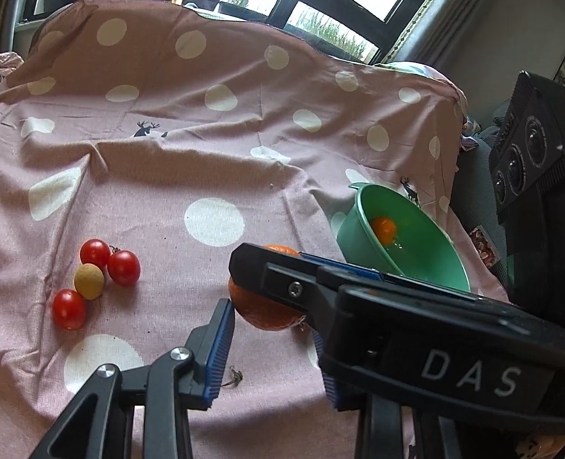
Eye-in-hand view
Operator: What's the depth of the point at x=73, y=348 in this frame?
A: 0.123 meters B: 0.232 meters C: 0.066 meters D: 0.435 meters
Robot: A
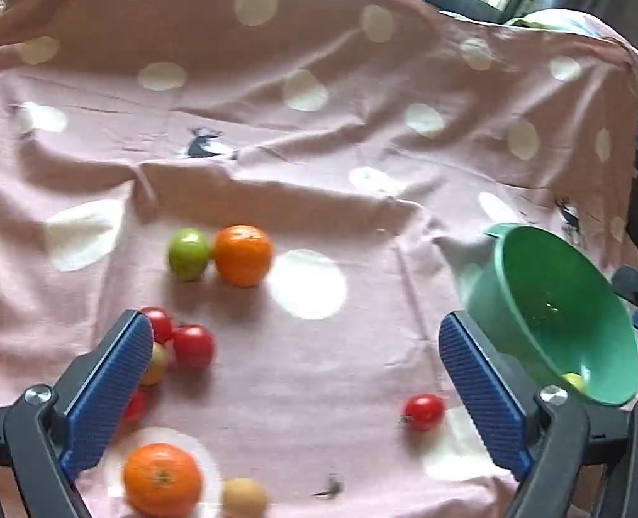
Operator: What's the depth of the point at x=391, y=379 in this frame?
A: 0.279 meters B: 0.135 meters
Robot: A
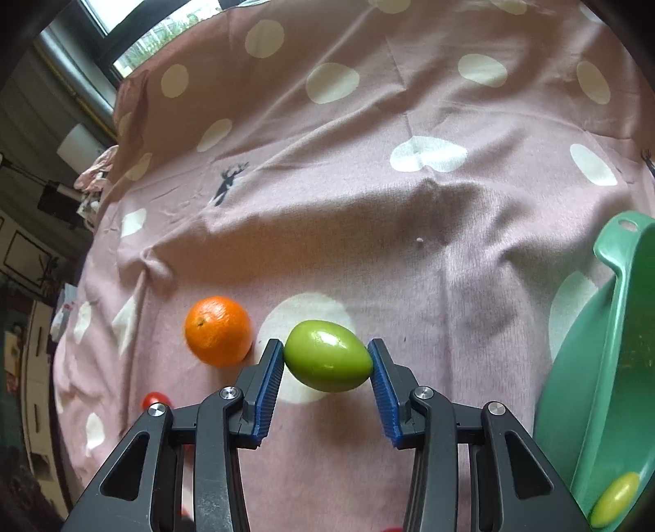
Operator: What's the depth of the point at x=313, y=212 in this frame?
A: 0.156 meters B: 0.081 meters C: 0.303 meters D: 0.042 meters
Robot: A
